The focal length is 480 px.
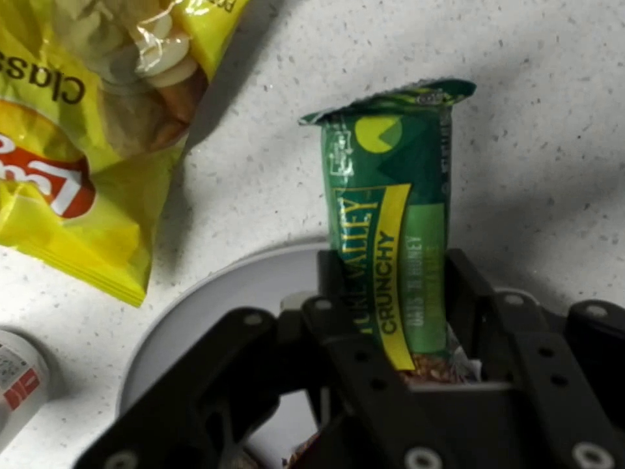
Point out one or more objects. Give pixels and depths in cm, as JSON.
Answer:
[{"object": "green granola bar", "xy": [389, 176], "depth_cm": 14.8}]

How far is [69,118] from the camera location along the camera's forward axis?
17.1 centimetres

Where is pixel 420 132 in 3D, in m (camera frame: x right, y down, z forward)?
(0.032, -0.031, 0.143)

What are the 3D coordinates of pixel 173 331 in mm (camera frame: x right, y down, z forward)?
(-73, 51, 249)

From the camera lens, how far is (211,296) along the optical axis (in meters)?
0.239

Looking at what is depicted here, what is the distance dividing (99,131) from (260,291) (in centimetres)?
10.7

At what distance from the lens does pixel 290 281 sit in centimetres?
23.7

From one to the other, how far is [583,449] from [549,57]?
174 mm

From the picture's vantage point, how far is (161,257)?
0.245m

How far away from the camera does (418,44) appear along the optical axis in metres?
0.199

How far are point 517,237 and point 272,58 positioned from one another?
139 millimetres

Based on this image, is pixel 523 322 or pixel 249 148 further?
pixel 249 148

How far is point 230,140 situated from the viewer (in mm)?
220

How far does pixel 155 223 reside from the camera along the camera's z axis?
21.8cm

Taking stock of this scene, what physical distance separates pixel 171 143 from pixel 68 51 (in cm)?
5.2

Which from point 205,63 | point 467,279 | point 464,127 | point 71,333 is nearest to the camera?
point 467,279

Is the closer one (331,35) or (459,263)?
(459,263)

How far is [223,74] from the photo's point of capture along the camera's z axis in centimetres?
21.0
